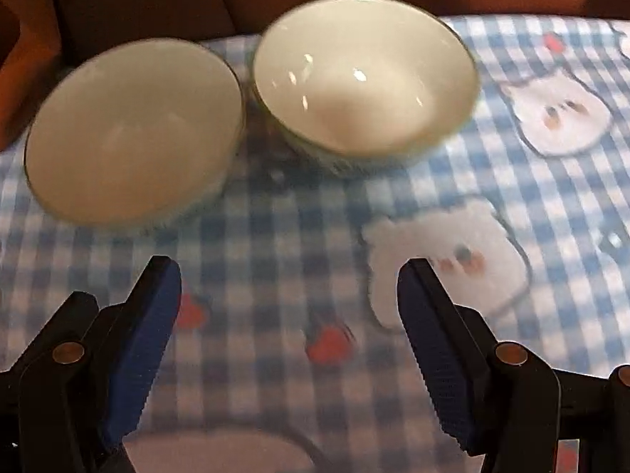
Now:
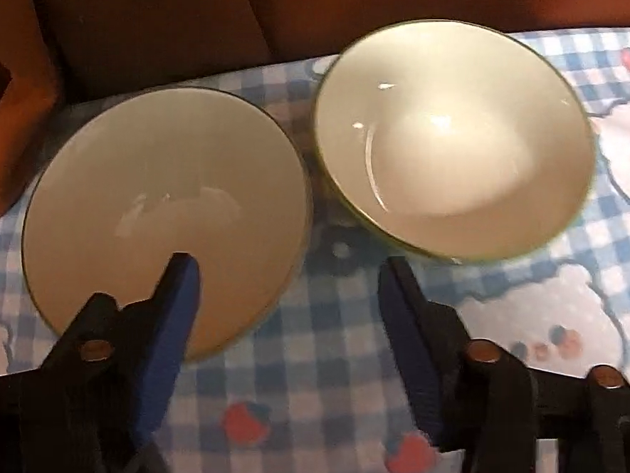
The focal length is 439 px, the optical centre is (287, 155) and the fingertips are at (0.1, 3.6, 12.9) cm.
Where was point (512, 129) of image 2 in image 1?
[420, 86]
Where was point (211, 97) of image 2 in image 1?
[181, 50]
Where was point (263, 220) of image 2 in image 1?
[215, 148]
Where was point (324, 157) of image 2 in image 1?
[264, 101]
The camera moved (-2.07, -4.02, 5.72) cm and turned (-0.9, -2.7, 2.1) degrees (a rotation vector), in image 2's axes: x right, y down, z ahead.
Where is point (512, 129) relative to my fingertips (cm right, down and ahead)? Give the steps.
Match in image 1: (420, 86)
Lens distortion: too large to triangulate
Depth ≈ 20.2 cm
Right of the camera ≈ 11.5 cm
Down from the camera ≈ -1.3 cm
From the fingertips = (right, down, depth) − fingertips = (11.5, -1.3, 20.2) − (0.1, 3.6, 12.9) = (11.4, -4.9, 7.3) cm
Between the fingers? no
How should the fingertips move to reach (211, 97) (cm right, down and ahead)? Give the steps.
Match in image 1: (181, 50)
Lens distortion: too large to triangulate
Depth ≈ 19.4 cm
Right of the camera = (x − centre x) × depth ÷ focal length = (211 − 287) × 19.4 ÷ 439 = -3.4 cm
Down from the camera = (y − centre y) × depth ÷ focal length = (97 − 155) × 19.4 ÷ 439 = -2.6 cm
From the fingertips = (right, down, depth) − fingertips = (-3.4, -2.6, 19.4) − (0.1, 3.6, 12.9) = (-3.5, -6.2, 6.5) cm
Between the fingers? no
